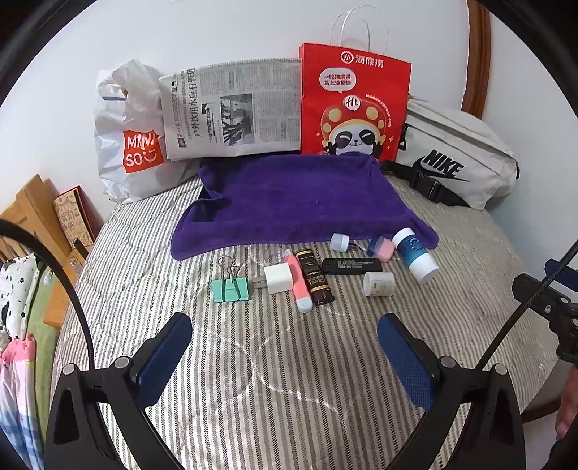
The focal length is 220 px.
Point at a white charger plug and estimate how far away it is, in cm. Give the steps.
Location: (277, 278)
Edge pixels: (269, 266), (275, 293)
Span in the image = sqrt((275 - 269)**2 + (293 - 266)**2) = 28 px
Actual span ~ 3.2 cm
Distance = focal length * actual span / span in the image = 220 * 3.2 / 28 = 25.1 cm
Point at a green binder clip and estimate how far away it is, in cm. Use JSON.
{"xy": [230, 289], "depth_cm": 24.7}
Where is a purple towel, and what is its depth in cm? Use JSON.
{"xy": [300, 202], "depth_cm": 36.7}
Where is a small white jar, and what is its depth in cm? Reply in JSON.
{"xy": [378, 284], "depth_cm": 23.1}
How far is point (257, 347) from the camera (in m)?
0.211
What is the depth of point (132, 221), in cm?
35.8
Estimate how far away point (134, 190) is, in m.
0.376
